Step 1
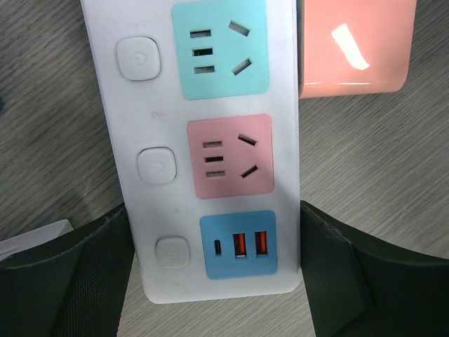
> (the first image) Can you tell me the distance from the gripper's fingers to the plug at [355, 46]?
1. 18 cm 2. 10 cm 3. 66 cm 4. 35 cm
2.
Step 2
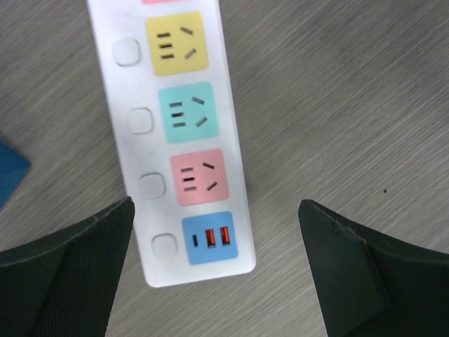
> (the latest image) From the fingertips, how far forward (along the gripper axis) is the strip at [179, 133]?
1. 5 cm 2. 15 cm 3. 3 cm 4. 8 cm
1.
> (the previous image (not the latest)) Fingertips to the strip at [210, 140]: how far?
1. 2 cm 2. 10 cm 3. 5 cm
3.
